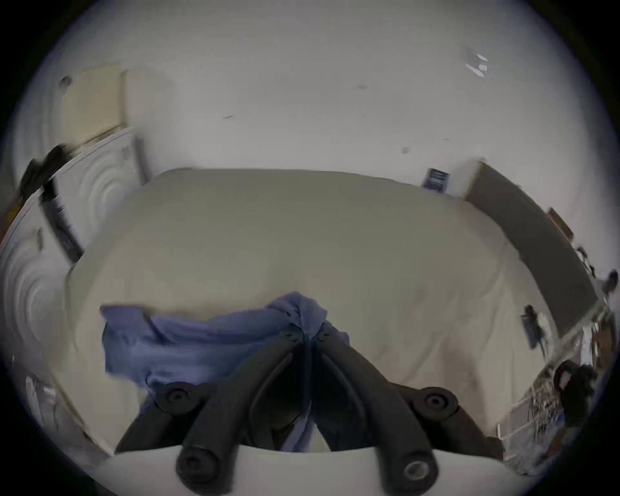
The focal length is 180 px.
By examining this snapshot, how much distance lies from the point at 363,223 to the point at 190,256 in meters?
0.506

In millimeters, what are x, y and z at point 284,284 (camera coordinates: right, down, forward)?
(-55, 75, 374)

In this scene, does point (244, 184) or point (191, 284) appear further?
point (244, 184)

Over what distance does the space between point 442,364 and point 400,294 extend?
0.190m

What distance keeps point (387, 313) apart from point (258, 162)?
0.935 metres

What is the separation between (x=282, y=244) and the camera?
45.8 centimetres

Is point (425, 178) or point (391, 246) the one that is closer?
point (391, 246)

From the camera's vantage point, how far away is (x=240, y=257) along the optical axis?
1.350 feet

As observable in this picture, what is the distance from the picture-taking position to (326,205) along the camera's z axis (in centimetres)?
62.8

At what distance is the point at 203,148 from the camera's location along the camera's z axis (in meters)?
0.812

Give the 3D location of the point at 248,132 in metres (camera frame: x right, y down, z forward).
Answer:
(-0.317, -0.599, 0.788)

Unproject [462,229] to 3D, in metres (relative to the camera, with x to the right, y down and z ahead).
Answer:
(0.687, -0.089, 0.637)

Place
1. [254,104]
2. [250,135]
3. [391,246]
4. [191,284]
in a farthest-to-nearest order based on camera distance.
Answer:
[250,135], [254,104], [391,246], [191,284]

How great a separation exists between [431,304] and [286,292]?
1.122ft

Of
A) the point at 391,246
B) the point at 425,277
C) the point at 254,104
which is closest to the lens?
the point at 425,277

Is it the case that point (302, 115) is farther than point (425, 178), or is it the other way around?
point (425, 178)

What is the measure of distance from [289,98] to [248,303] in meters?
0.899

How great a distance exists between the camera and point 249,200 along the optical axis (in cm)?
61.1

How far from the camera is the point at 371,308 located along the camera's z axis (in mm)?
351

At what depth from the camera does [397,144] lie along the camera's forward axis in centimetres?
83.7

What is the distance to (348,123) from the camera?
772 mm

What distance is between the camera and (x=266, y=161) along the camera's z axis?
905 millimetres

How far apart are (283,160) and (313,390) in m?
1.004
